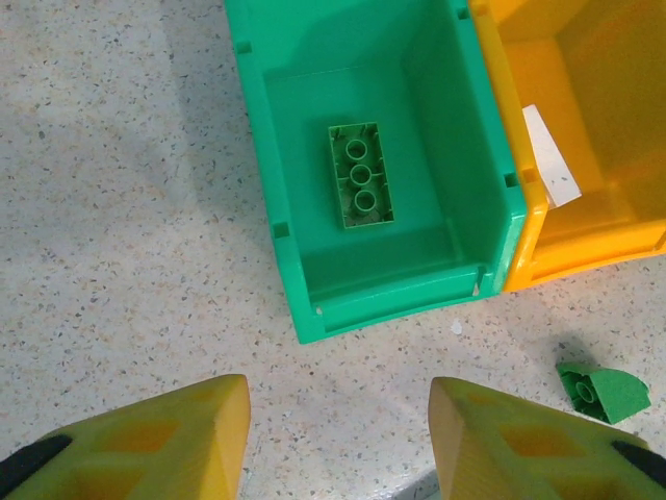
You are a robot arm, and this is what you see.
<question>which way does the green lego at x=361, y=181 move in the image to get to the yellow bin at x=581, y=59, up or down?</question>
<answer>Up.</answer>
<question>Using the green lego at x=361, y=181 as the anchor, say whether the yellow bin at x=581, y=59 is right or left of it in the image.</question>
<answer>Right.</answer>
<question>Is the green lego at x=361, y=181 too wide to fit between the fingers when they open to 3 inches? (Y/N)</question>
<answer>N.</answer>
